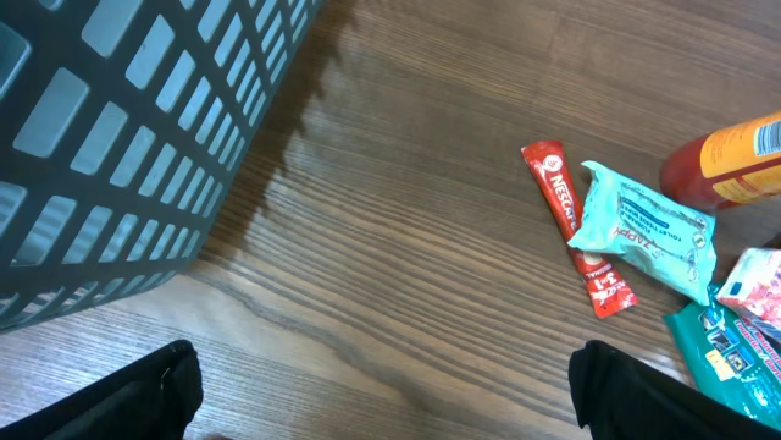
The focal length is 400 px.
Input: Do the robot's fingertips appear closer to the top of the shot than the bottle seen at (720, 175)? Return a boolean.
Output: False.
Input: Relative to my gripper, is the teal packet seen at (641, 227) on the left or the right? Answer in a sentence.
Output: The answer is right.
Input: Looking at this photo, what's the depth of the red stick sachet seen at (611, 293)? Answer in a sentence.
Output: The depth is 31.7 cm.
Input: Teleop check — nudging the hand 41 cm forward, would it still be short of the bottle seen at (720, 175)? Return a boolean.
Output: false
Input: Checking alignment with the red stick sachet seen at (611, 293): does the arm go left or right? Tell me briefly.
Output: Hmm, right.
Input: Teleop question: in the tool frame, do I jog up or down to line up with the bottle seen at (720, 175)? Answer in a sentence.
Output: Go down.
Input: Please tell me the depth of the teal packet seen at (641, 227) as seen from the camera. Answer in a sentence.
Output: It's about 30.3 cm away.
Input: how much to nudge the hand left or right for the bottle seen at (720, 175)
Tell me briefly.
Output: About 24.0 cm right.
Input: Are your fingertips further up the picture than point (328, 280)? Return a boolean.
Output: False.
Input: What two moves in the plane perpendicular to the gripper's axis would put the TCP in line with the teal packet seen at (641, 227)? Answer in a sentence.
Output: Move 19.2 cm right and 6.6 cm down.
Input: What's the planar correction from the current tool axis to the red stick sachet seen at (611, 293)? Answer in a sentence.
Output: It's 17.7 cm right and 12.0 cm down.
